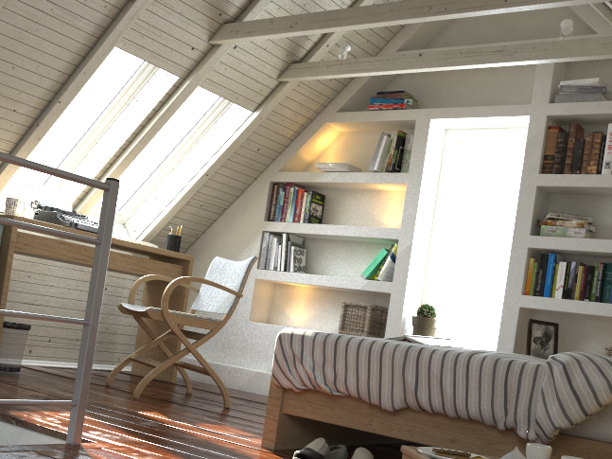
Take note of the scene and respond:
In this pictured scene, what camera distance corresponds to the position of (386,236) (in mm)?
4981

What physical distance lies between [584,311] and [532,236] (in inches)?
19.6

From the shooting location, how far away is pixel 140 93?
4.76 meters

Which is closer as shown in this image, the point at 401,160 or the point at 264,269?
the point at 401,160

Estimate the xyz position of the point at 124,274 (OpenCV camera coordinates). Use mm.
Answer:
(-1199, 301, 5483)

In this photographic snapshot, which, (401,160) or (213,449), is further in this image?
(401,160)

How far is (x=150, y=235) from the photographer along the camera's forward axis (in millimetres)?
5488

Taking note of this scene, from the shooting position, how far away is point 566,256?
179 inches

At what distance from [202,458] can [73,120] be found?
9.19 feet

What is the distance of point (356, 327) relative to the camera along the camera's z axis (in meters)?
4.94

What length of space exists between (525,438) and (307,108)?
10.9ft

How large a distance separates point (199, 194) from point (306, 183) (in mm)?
707

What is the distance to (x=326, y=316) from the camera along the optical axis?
5.36 meters

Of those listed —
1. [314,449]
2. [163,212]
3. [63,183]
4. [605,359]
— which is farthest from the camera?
[163,212]

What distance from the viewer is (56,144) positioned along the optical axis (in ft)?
16.1

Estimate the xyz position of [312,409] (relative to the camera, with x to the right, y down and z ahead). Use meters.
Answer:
(0.02, 0.64, 2.91)

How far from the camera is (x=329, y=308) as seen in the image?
5.36 meters

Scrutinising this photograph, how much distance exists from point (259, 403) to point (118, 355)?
129 centimetres

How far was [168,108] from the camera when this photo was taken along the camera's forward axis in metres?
4.68

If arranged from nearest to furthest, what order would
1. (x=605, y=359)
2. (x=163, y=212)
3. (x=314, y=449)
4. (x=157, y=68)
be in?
(x=605, y=359), (x=314, y=449), (x=157, y=68), (x=163, y=212)

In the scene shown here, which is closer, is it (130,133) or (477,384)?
(477,384)

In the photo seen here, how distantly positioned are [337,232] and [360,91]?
90cm

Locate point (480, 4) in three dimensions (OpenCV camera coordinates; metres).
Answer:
(0.73, -0.93, 3.60)
